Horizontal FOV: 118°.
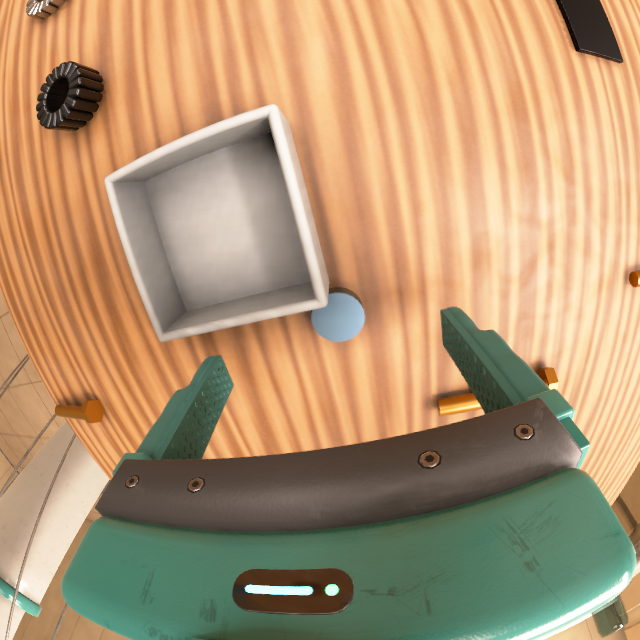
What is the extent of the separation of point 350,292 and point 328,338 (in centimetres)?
2.7

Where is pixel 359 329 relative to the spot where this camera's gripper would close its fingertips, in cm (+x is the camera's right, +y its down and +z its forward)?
(1.6, -1.0, 1.3)

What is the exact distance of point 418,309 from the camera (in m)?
0.170

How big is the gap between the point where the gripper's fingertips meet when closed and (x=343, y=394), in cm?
5.5

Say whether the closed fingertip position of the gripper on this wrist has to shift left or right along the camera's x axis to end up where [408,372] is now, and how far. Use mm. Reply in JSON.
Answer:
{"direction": "right", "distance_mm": 50}

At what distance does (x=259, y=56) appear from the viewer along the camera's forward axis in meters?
0.118

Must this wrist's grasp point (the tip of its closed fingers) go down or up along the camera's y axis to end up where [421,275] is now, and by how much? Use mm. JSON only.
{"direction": "up", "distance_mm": 39}

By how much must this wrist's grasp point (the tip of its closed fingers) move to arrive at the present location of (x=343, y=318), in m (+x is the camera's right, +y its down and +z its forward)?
(0.007, -0.016, 0.011)

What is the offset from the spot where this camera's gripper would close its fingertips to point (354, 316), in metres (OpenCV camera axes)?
(0.013, -0.017, 0.010)

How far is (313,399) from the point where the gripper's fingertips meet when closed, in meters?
0.059

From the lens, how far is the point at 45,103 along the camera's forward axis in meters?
0.102

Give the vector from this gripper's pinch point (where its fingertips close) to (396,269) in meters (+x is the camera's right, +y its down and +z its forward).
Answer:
(0.035, -0.042, 0.009)

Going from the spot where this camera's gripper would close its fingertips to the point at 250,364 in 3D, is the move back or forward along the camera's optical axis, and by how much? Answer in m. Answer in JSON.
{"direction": "forward", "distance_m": 0.037}

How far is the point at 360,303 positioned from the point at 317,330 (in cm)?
2.7

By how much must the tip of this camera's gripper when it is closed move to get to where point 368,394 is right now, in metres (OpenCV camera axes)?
(0.026, 0.033, 0.042)

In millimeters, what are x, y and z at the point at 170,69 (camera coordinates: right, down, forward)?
(-83, -139, 119)

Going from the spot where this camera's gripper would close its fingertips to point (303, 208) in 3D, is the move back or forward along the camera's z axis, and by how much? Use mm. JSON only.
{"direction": "back", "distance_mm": 33}

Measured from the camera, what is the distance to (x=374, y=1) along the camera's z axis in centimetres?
10.1

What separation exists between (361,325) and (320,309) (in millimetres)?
23

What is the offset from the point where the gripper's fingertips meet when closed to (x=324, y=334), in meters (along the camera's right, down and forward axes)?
(-0.003, -0.007, 0.015)
